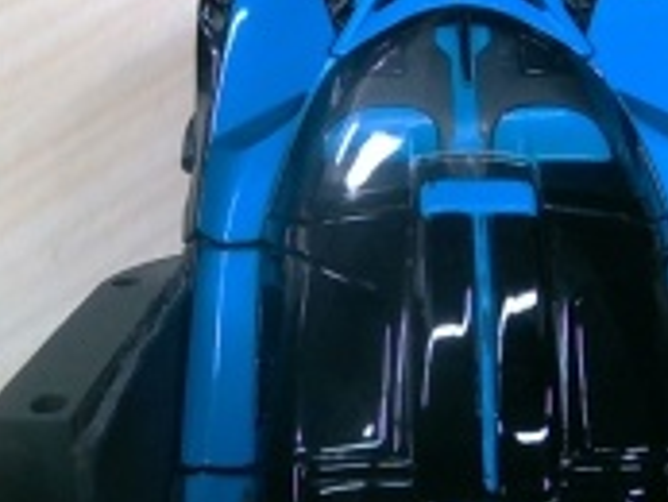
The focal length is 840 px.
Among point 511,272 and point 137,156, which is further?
point 137,156

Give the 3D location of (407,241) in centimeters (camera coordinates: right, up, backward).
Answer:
(0.7, 0.1, -8.0)

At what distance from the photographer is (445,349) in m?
0.077

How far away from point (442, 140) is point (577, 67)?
1.7 cm

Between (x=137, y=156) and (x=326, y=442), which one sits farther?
(x=137, y=156)

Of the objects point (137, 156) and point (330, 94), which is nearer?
point (330, 94)

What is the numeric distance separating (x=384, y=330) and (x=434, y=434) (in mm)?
11

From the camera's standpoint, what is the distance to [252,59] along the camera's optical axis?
90 mm

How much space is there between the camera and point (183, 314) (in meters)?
0.084

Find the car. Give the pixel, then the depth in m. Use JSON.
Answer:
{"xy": [473, 272], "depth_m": 0.078}

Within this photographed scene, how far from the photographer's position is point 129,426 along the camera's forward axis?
0.070 meters

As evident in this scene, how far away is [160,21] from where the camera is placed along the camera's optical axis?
0.588ft

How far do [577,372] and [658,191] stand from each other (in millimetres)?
21

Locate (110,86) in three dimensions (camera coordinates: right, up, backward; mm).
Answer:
(-45, 34, -175)

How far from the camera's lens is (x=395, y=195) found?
82 millimetres

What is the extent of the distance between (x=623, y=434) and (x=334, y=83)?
45mm

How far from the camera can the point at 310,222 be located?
3.30 inches

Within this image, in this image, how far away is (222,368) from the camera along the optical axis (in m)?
0.081
